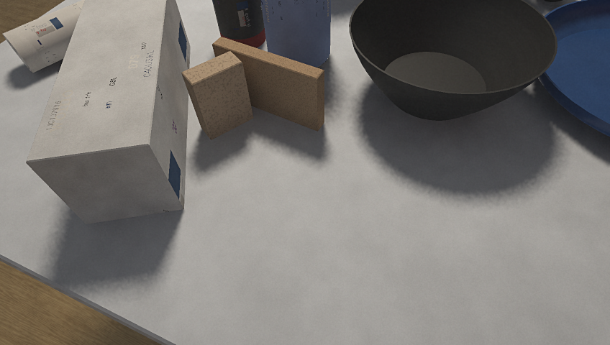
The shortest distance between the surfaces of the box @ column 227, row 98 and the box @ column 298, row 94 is 0.5 cm.
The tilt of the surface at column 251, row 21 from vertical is 0 deg.
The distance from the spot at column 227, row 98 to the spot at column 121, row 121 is 9.4 cm.
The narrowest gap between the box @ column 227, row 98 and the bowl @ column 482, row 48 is 9.1 cm.
